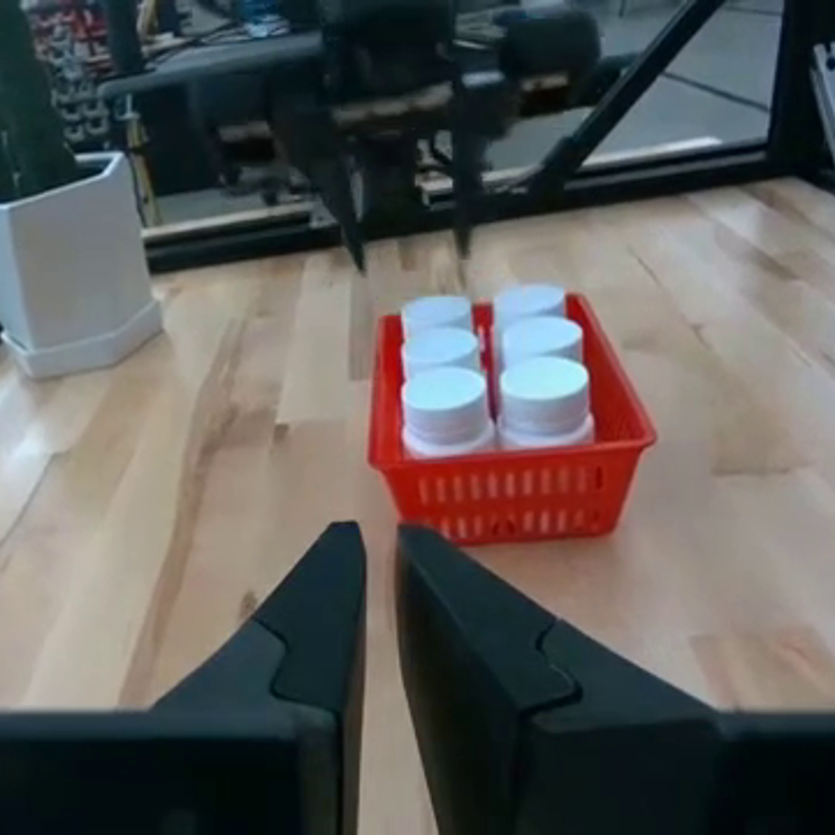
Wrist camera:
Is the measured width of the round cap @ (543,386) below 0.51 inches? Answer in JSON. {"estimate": false}
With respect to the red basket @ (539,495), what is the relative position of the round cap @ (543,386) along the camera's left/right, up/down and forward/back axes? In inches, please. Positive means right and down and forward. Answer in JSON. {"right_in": 0.1, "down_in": -1.6, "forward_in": 0.0}
